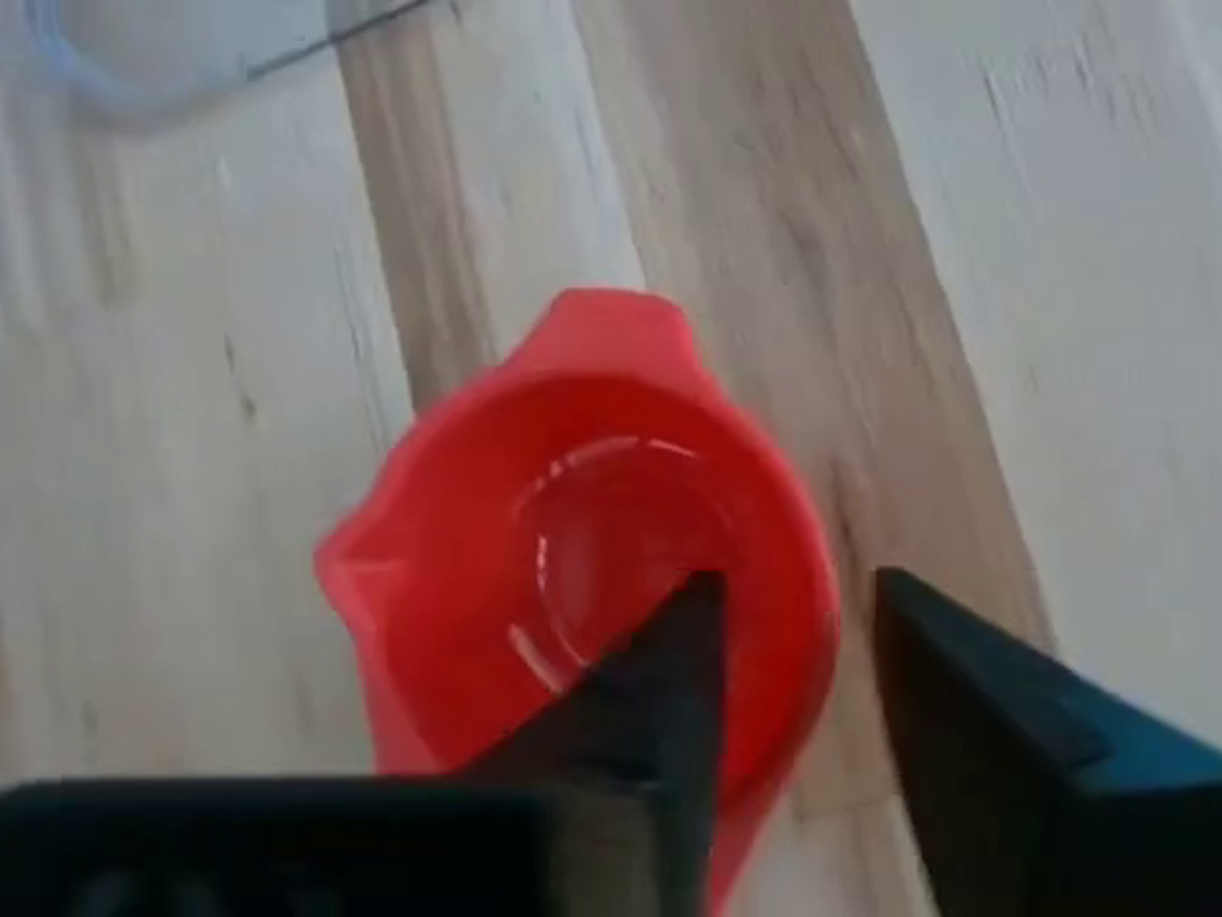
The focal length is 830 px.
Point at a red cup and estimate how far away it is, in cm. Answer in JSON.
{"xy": [586, 482], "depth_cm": 12.1}
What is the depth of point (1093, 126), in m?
0.124
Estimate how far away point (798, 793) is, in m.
0.123
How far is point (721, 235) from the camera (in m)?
0.133
